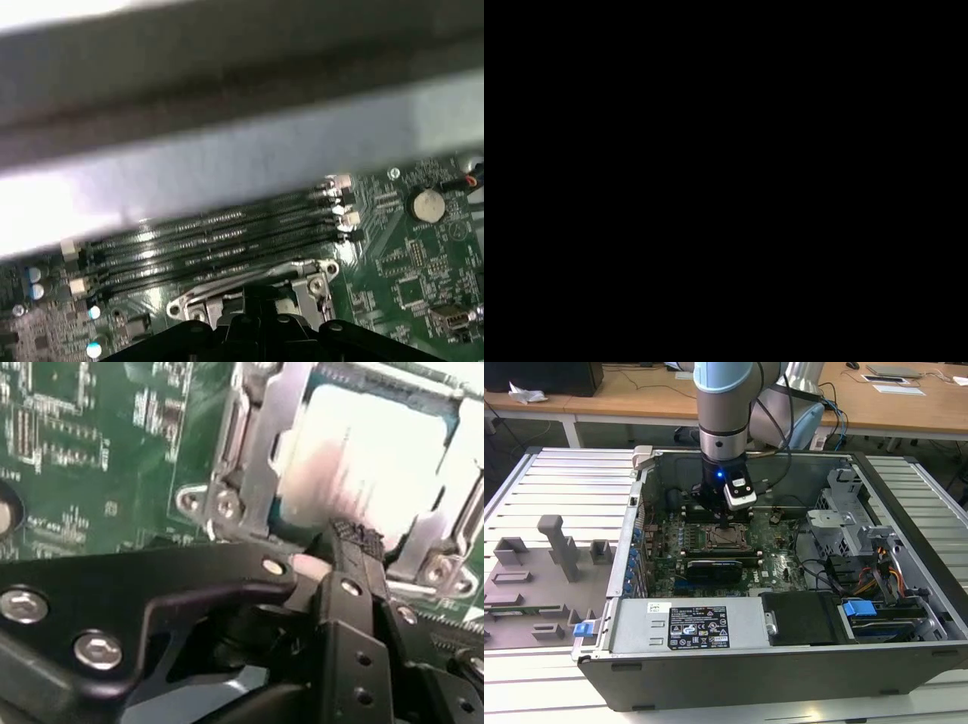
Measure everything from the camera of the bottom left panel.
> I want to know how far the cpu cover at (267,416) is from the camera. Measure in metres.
0.147
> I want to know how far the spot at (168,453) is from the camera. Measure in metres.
0.166
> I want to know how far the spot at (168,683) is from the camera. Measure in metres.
0.100
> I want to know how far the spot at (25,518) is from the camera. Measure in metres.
0.187
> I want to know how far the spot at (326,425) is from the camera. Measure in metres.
0.144
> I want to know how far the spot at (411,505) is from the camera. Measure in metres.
0.150
